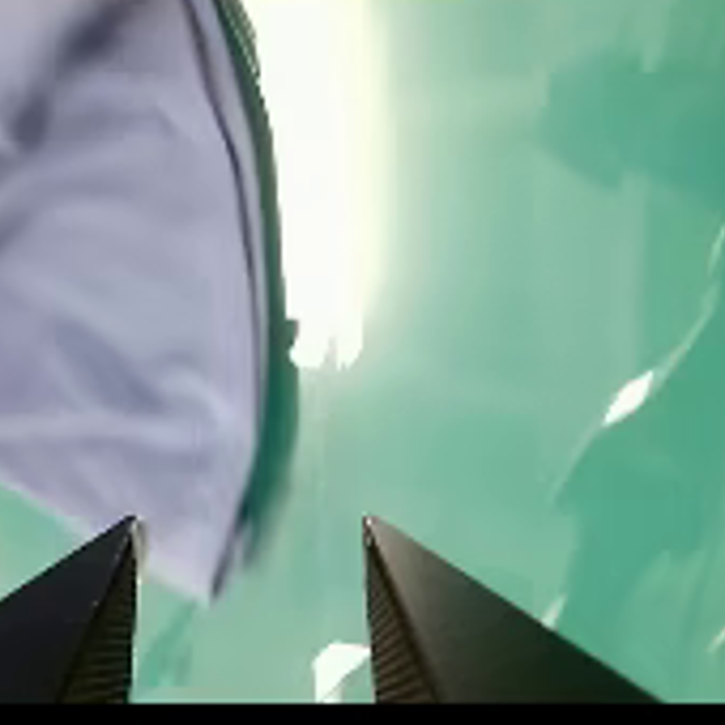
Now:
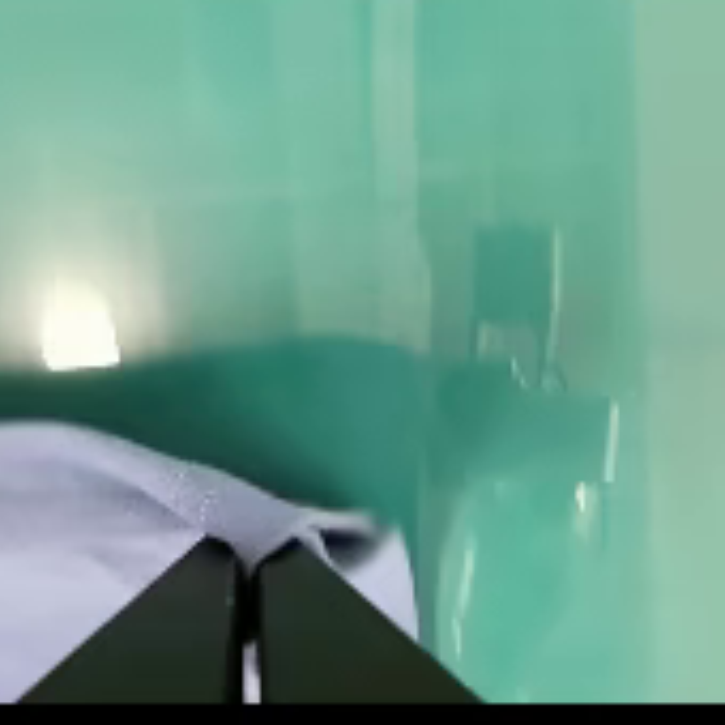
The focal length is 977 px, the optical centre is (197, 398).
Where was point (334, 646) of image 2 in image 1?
on the gripper
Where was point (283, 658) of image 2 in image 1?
on the gripper
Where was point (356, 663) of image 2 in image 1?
on the gripper
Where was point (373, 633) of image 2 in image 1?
on the gripper
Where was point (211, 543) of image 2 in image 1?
on the gripper
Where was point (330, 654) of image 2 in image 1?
on the gripper
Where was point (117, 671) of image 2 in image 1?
on the gripper
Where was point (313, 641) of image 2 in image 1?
on the gripper
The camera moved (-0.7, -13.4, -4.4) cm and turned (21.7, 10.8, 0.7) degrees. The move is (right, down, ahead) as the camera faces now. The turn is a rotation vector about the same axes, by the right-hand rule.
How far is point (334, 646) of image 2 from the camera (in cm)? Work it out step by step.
Match in image 1: it moves with the camera, so can't triangulate
Estimated depth ≈ 11.6 cm
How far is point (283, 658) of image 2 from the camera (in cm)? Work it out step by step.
Match in image 1: it moves with the camera, so can't triangulate
Estimated depth ≈ 11.5 cm
